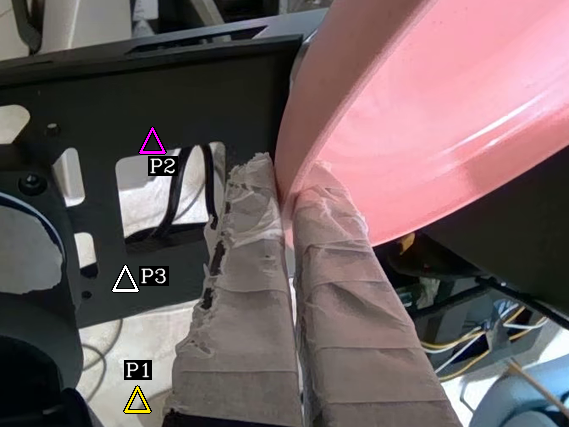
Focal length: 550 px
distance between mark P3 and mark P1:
141.5 cm
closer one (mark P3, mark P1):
mark P3
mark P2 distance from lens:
24.8 cm
